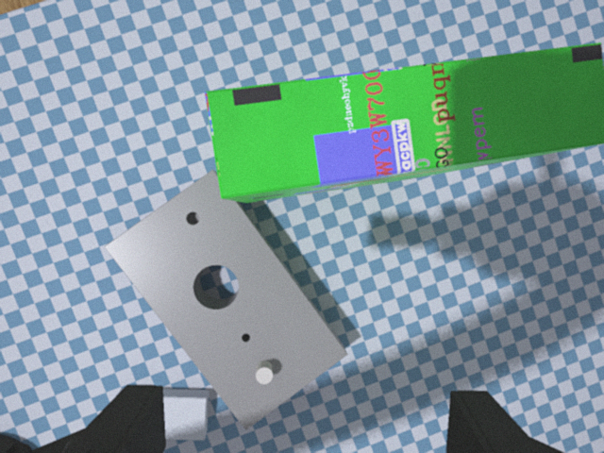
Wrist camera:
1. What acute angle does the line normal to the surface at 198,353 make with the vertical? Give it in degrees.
0
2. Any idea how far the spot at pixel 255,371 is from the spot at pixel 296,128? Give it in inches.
9.2
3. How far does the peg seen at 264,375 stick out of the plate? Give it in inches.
0.6
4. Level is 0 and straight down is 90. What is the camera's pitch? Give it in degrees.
84
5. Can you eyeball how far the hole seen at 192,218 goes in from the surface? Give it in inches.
0.5
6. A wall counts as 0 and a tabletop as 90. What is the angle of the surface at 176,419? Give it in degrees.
90
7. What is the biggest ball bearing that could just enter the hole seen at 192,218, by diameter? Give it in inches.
0.4
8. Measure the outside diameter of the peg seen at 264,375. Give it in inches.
0.5
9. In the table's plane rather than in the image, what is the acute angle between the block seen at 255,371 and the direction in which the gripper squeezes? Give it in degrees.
54
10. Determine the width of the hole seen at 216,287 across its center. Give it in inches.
1.3
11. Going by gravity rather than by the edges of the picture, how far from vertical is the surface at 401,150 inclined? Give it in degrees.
90
